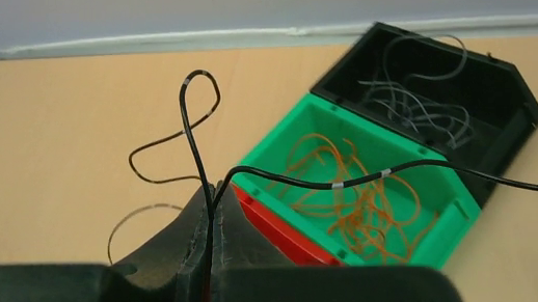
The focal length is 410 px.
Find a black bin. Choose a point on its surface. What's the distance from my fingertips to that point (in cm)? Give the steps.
Where the fingertips would meet: at (216, 194), depth ≈ 14.9 cm
Black bin: at (490, 88), depth ≈ 37.9 cm
Ahead = object depth - fingertip depth = 37.9 - 14.9 = 23.0 cm
Right of the fingertips ≈ 24.8 cm
Down from the fingertips ≈ -6.8 cm
Distance = √(ahead² + right² + down²) = √(23.0² + 24.8² + (-6.8)²) = 34.5 cm
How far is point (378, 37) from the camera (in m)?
0.435
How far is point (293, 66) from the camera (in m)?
0.545
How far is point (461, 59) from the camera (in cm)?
38.4
